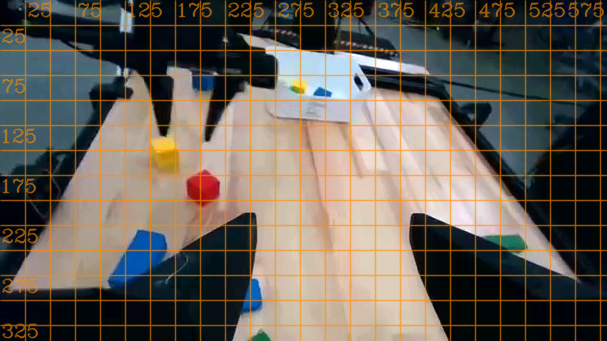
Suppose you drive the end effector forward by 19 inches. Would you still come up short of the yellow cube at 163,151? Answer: no
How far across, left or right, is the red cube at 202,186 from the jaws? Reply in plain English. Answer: With respect to the gripper tips, the lateral displacement of the red cube at 202,186 is 5.6 inches to the left.
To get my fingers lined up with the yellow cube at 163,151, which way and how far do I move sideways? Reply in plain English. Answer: Seen from the wrist camera, the yellow cube at 163,151 is offset from the fingertips by 8.1 inches to the left.
